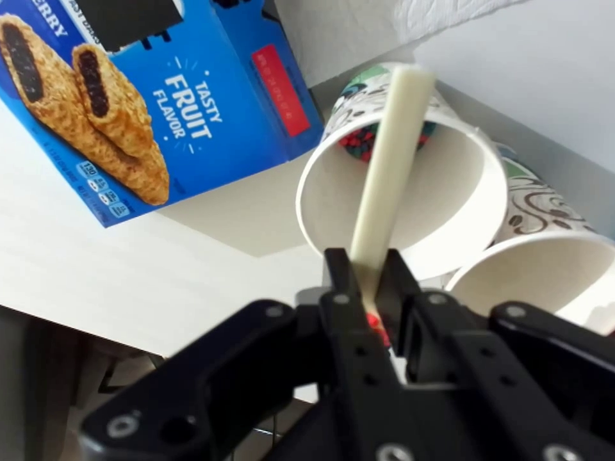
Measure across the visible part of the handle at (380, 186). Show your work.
Real size ≈ 1.2 cm
Edges: (365, 182), (403, 192)
Size in the image = sqrt((403 - 365)^2 + (192 - 182)^2) = 39 px
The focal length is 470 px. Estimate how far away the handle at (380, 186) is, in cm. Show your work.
Depth = focal length * real size / size in the image = 470 * 1.2 / 39 = 14.5 cm
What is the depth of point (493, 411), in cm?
8.0
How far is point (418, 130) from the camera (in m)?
0.13
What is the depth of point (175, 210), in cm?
36.1
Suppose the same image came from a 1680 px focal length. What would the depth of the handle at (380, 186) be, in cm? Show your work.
Depth = focal length * real size / size in the image = 1680 * 1.2 / 39 = 51.7 cm
